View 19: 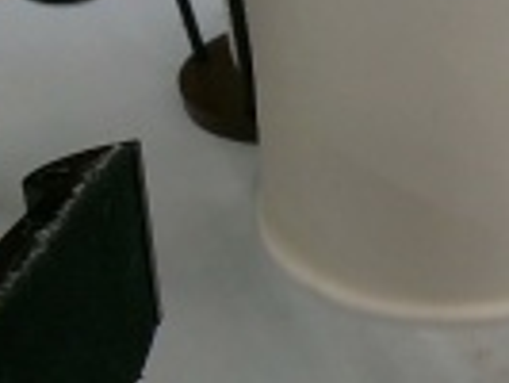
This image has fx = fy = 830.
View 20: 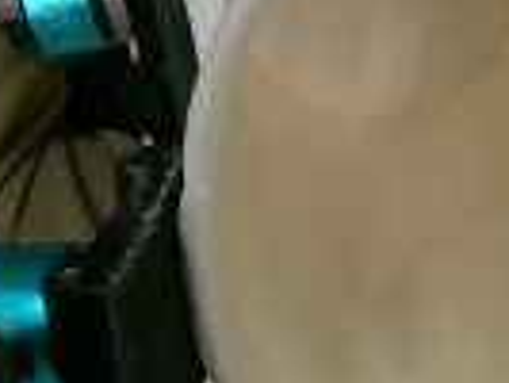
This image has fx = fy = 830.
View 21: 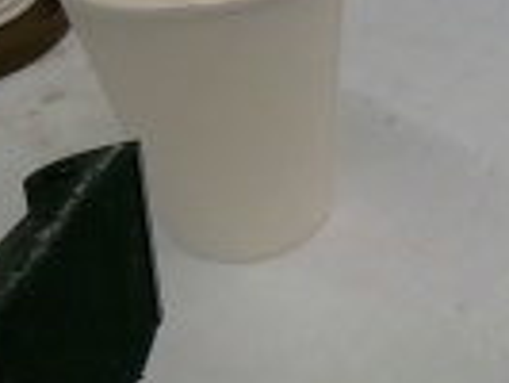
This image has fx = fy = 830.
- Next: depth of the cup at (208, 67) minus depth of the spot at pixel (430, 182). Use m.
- About -0.069 meters.
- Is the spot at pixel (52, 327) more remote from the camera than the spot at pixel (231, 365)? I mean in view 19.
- no
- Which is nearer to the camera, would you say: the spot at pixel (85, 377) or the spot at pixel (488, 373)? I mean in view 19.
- The spot at pixel (85, 377) is closer to the camera.
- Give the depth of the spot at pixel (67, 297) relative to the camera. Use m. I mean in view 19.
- Depth: 0.088 meters.
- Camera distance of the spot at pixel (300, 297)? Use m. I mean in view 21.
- I'd estimate 0.238 meters.
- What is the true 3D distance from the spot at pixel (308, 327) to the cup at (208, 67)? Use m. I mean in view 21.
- 0.077 meters
